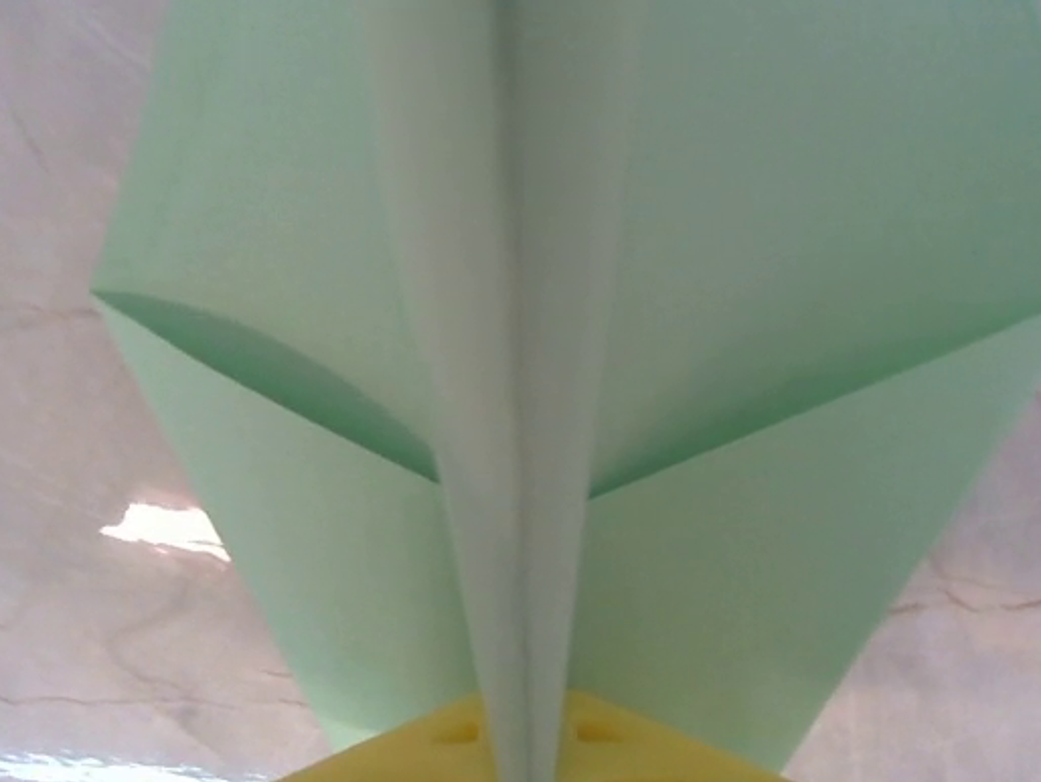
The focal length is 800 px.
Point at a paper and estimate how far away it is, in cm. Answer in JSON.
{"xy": [582, 302], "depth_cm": 8.5}
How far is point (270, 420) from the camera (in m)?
0.090
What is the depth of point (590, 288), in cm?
8.4
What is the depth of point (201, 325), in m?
0.086
